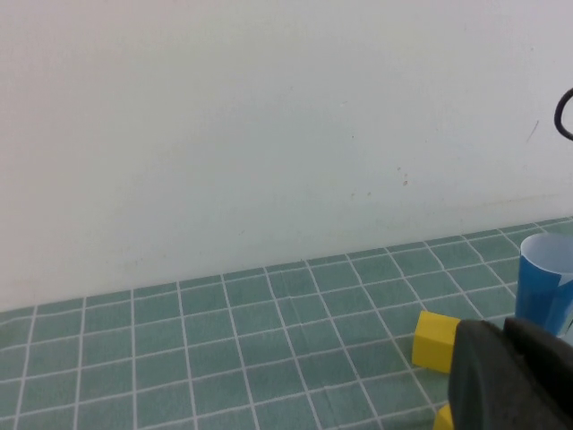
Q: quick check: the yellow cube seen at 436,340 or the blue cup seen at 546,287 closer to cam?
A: The blue cup is closer.
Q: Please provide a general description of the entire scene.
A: The photo shows a dark greenish-grey surface marked with a grid of pale lines, with a plain light-coloured wall behind it. Yellow blocks and a blue cup-like object are on the right side. A dark, blurred shape, likely part of the gripper, appears in the lower right corner.
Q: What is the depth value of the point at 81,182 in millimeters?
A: The depth is 570 mm.
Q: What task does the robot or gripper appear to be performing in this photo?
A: Picking up or moving small objects
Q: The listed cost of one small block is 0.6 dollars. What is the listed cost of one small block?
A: The listed cost of one small block is 0.6 dollars.
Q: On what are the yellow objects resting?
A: On the grid-lined surface
